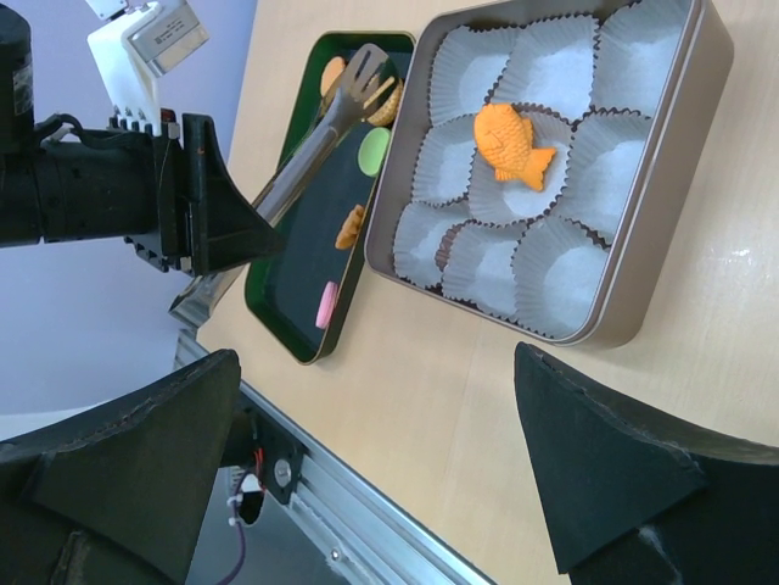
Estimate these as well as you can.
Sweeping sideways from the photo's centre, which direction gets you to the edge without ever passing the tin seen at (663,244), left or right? Left
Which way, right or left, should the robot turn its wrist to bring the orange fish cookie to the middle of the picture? Right
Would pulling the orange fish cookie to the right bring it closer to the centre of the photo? No
